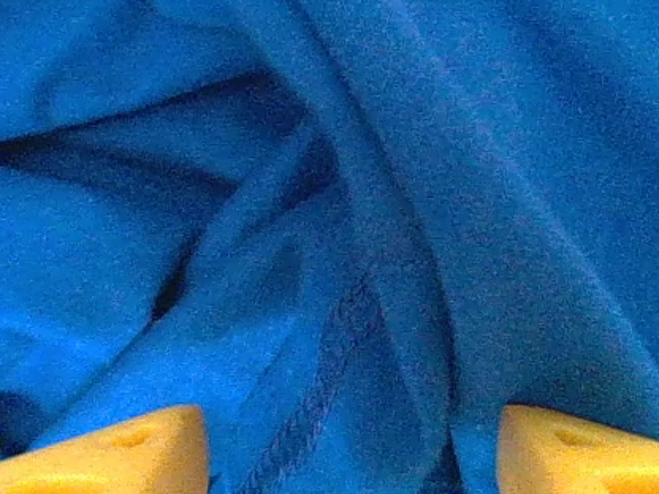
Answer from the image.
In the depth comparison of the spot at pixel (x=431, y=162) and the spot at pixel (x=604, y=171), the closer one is the spot at pixel (x=431, y=162).
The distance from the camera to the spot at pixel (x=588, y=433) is 0.08 m.
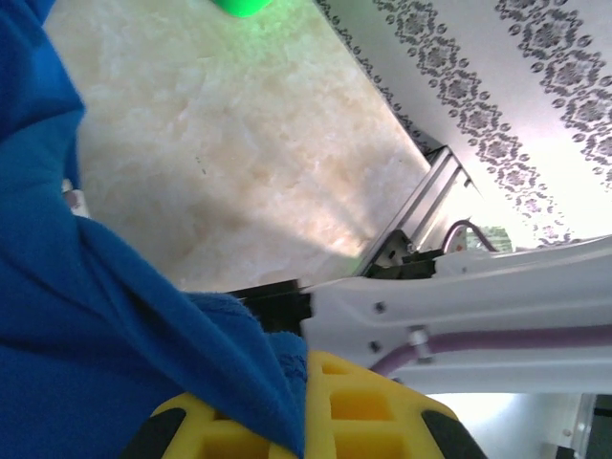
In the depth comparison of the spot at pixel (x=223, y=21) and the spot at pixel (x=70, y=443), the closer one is the spot at pixel (x=70, y=443).
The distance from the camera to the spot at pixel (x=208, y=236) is 0.40 m.
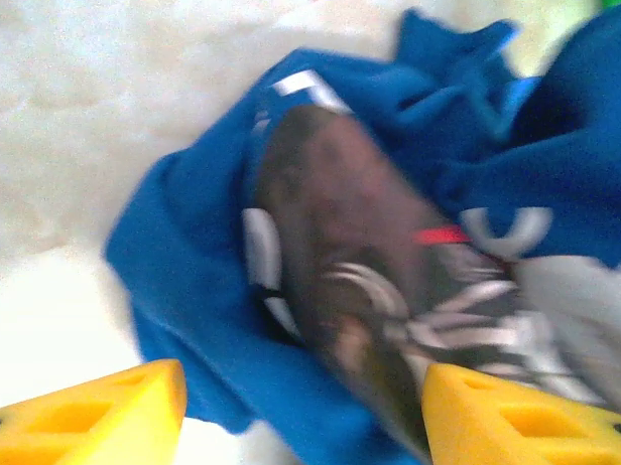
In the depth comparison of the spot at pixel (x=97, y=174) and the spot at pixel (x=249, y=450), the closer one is the spot at pixel (x=97, y=174).
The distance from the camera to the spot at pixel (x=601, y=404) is 0.09 m.
